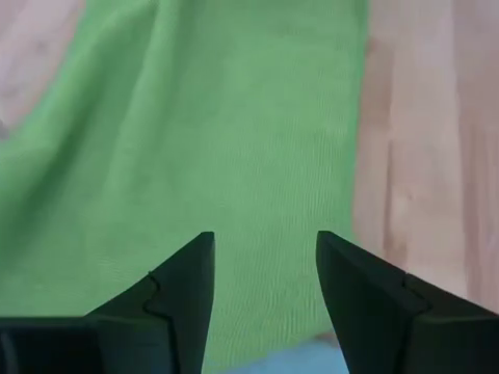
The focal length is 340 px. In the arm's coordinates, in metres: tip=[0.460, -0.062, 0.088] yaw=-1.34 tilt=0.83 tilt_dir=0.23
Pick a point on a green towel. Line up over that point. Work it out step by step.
Green towel: at (184, 138)
Where the gripper would land: (255, 298)
Offset right in the image ≈ -0.047 m
Offset up in the image ≈ 0.108 m
Image right, in the arm's axes = (cos(yaw), sin(yaw)) = (cos(-1.34), sin(-1.34)) = (0.229, -0.973)
Image up, in the arm's axes = (-sin(yaw), cos(yaw)) = (0.973, 0.229)
Move = offset right * image right + offset up * image up = -0.047 * (0.229, -0.973) + 0.108 * (0.973, 0.229) = (0.094, 0.070) m
New position = tip + move = (0.460, -0.062) + (0.094, 0.070) = (0.554, 0.008) m
Length of the move = sqrt(0.094^2 + 0.070^2) = 0.117 m
Already lined up (within 0.02 m)? 0.117 >= 0.02, so no
